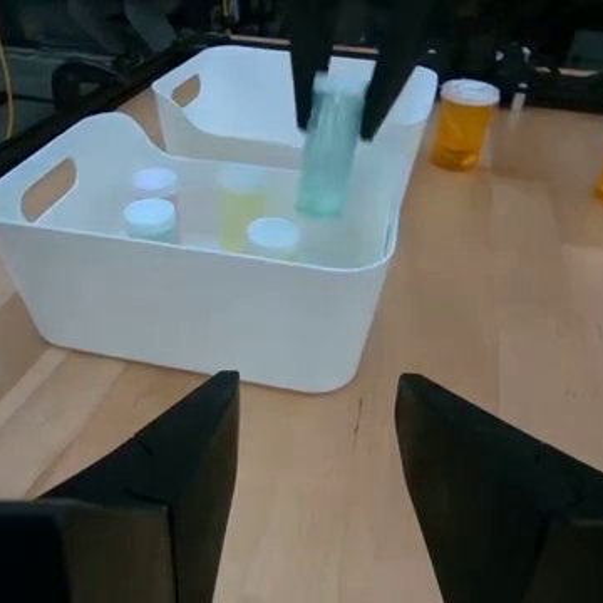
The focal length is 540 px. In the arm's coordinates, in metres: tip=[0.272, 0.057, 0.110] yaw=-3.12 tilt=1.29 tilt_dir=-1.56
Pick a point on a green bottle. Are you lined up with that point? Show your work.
Green bottle: pixel (329, 148)
Spot straight below the gripper: below the picture
Gap right in the picture ≈ 0.017 m
Gap up in the picture ≈ 0.168 m
Picture right, in the arm's axes = (cos(yaw), sin(yaw)) = (cos(-3.12), sin(-3.12)) = (-1.000, -0.022)
Picture up, in the arm's axes = (-sin(yaw), cos(yaw)) = (0.022, -1.000)
Move = gap right × picture right + gap up × picture up = 0.017 × (-1.000, -0.022) + 0.168 × (0.022, -1.000) = (-0.013, -0.168) m
Goal = tip + move = (0.272, 0.057) + (-0.013, -0.168) = (0.259, -0.111) m
Distance to move = √((-0.013)² + (-0.168)²) = 0.169 m
Lined up (within 0.02 m)? 0.169 ≥ 0.02, so no
